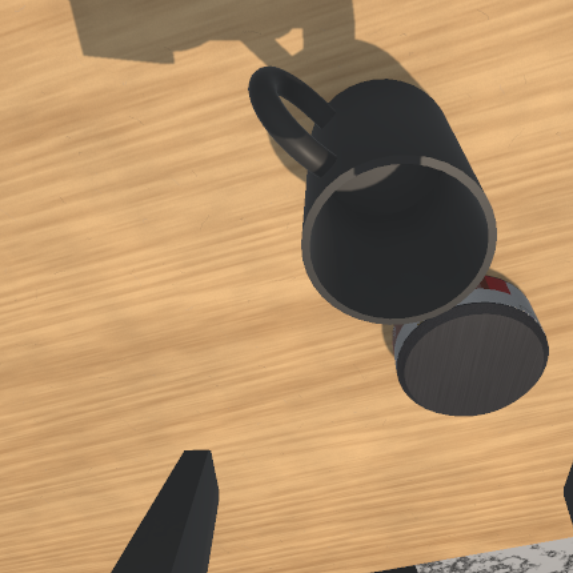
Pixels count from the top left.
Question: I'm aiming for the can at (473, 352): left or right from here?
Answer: right

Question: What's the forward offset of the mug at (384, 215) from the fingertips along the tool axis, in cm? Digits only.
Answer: 19.0

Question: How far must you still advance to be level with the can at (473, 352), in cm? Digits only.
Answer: 16.2

